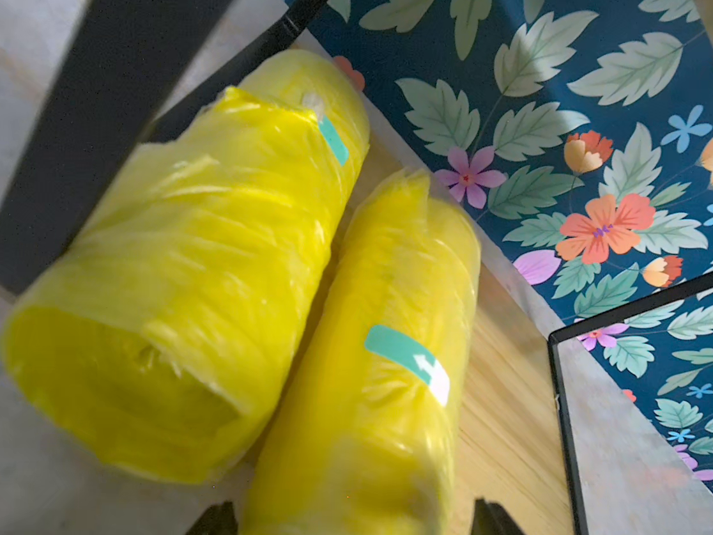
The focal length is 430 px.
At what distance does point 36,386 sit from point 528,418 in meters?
0.251

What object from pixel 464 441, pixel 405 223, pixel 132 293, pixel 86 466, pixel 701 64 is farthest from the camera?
pixel 701 64

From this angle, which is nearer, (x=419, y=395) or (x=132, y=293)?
(x=132, y=293)

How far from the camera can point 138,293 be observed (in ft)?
0.230

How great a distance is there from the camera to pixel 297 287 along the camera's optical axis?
3.93 inches

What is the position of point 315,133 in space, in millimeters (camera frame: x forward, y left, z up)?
(131, 12, 38)

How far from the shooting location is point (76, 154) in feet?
0.219

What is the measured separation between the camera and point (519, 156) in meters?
0.369

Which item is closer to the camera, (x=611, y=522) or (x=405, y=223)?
(x=405, y=223)

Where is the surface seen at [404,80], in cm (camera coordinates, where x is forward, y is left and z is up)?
(34.2, -3.7, 13.7)

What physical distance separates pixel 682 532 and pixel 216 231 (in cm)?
56.8

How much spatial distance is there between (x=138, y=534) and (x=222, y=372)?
0.206 feet

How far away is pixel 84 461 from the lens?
0.103 m

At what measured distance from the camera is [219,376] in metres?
0.073

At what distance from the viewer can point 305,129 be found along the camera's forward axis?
0.127m

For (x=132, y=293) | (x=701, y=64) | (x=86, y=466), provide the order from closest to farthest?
(x=132, y=293), (x=86, y=466), (x=701, y=64)

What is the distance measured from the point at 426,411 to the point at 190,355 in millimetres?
62

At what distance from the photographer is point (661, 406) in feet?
1.827

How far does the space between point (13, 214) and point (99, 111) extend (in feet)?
0.110

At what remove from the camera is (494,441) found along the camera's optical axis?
221mm

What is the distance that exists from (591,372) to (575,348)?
3.2cm

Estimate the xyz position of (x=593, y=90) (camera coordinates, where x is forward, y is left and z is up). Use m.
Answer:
(0.328, -0.181, 0.126)
